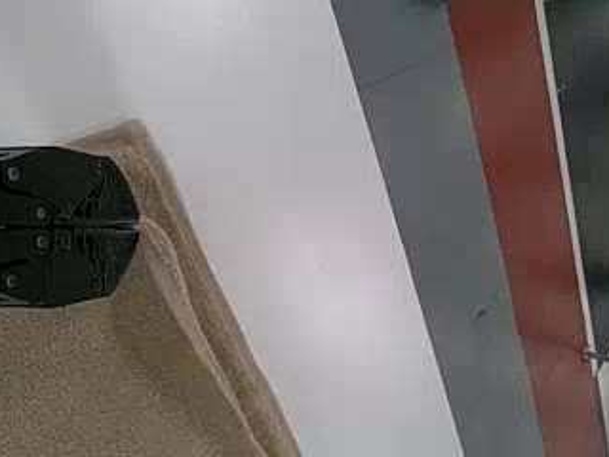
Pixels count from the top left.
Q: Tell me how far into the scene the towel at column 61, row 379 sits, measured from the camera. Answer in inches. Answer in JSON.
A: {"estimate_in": 9.1}
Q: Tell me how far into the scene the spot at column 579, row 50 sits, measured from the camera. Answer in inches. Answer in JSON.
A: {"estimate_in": 107.5}
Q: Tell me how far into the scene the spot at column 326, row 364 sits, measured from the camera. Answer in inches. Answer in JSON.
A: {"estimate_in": 14.2}
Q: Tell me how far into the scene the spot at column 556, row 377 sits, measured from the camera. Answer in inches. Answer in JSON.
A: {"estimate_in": 107.8}
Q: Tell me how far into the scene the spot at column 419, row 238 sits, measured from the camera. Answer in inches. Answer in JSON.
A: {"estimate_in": 69.0}
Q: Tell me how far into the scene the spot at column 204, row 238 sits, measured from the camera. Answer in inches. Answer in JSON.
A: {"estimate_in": 11.1}
